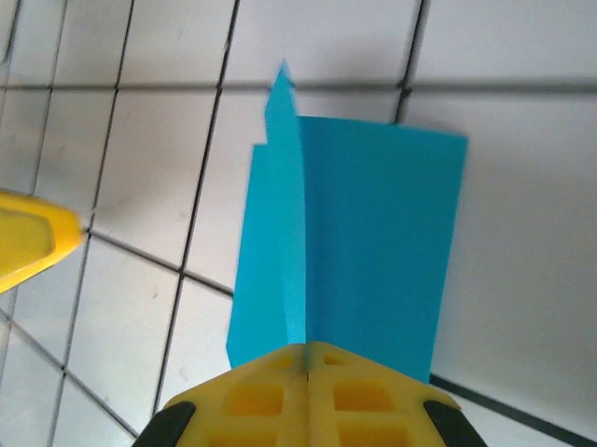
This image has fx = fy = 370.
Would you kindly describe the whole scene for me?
A blue sheet that looks like paper rests on a white tiled surface with dark lines between the tiles. Yellow gripper fingers with dark parts at their sides reach in from the bottom edge, meeting at a raised fold of the sheet. Part of another yellow object is visible at the left edge.

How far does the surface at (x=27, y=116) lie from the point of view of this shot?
That's 12.7 inches.

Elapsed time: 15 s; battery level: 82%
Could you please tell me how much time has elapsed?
15 s

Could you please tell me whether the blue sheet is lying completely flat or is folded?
It is folded.

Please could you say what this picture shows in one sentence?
A yellow gripper is at a folded blue sheet on a white tiled surface, with part of a yellow object at the left.

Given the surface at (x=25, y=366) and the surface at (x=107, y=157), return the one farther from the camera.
The surface at (x=25, y=366) sits farther back.

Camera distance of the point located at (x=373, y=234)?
About 5.2 inches from the camera.

